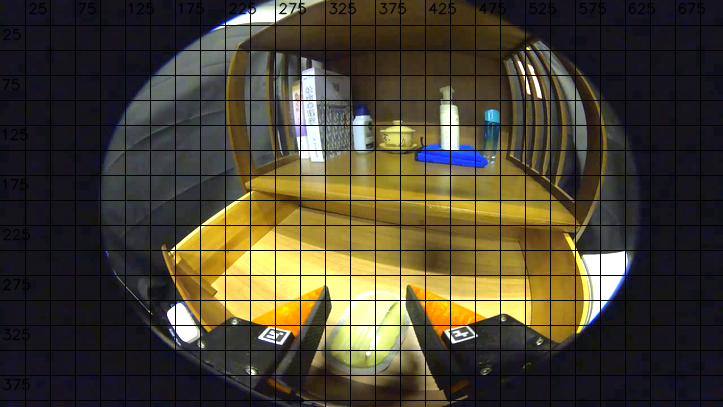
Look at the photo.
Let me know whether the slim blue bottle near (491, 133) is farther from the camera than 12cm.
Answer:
Yep.
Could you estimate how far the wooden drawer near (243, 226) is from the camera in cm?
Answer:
28.5cm.
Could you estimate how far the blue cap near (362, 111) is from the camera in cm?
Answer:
34.8cm.
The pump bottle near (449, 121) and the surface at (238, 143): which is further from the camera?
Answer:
The pump bottle near (449, 121).
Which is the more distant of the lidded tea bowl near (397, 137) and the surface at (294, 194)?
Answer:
The lidded tea bowl near (397, 137).
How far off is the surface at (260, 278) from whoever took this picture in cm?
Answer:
23.0cm.
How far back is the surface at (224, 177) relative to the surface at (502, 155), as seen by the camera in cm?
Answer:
28.7cm.
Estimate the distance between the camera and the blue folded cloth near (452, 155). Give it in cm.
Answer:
30.7cm.
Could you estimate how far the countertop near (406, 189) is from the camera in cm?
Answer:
21.7cm.
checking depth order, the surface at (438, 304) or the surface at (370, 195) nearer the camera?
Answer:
The surface at (438, 304).
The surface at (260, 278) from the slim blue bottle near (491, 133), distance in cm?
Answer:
53.2cm.
